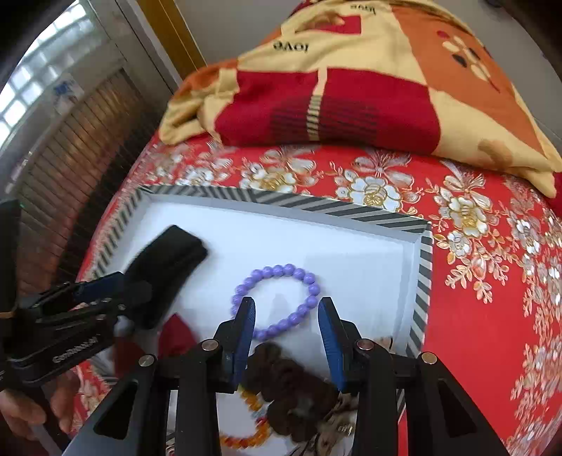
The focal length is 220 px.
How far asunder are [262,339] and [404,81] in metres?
0.311

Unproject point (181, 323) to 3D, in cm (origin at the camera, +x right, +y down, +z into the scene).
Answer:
(-8.7, 6.4, 16.4)

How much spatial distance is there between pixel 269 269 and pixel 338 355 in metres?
0.106

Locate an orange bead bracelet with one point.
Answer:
(253, 421)

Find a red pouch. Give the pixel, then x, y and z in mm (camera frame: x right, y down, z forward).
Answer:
(179, 337), at (-87, 74, 157)

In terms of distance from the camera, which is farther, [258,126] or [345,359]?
[258,126]

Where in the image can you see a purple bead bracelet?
[278, 302]

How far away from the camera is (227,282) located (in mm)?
185

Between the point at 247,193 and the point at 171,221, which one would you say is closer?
the point at 247,193

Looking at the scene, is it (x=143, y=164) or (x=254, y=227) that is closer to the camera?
(x=254, y=227)

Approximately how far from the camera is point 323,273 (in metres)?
0.170

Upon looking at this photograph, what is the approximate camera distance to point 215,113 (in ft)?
0.812

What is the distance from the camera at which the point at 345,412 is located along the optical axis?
0.105 meters

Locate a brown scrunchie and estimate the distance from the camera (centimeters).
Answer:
(292, 389), 11.8 centimeters

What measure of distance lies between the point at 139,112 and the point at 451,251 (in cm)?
68.0

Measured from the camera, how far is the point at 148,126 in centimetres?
43.5

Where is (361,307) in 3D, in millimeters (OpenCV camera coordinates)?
(59, 44, 152)

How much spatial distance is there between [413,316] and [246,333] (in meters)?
0.111

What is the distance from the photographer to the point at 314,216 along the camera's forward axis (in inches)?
7.14

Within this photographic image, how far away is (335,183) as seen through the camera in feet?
0.677

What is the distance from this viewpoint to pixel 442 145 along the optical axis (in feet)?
0.546

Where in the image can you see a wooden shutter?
[88, 123]
